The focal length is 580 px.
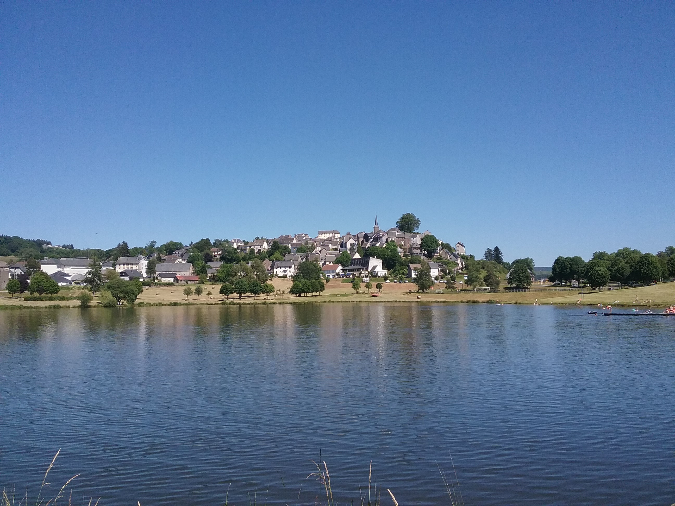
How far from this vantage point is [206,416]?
78.4ft

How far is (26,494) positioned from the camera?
1507 centimetres

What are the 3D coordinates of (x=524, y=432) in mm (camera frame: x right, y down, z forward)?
(6854, 6586, 21156)

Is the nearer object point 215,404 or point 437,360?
point 215,404

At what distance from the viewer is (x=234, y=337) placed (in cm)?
5284

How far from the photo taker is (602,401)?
1019 inches

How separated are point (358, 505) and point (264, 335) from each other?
40.8 m

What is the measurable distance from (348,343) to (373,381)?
691 inches

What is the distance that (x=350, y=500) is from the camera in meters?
15.1

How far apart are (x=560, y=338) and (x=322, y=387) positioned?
30.2 metres

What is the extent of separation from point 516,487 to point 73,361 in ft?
107

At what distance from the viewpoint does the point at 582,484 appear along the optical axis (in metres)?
16.1

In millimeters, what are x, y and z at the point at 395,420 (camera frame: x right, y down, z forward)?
(2321, 6731, 23172)

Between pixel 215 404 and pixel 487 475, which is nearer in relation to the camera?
pixel 487 475

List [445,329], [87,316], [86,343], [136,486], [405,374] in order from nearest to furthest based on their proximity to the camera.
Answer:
[136,486], [405,374], [86,343], [445,329], [87,316]

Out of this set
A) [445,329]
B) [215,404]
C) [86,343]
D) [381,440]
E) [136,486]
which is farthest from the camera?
[445,329]

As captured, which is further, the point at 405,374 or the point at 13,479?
the point at 405,374

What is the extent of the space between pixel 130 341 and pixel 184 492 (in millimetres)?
37372

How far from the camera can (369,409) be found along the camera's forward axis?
82.1 feet

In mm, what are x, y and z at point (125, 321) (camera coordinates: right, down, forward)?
(-26756, 8579, 72562)

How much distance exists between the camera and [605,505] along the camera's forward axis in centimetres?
1471

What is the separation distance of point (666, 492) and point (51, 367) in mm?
34649

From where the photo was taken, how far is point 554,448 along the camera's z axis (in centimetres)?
1922
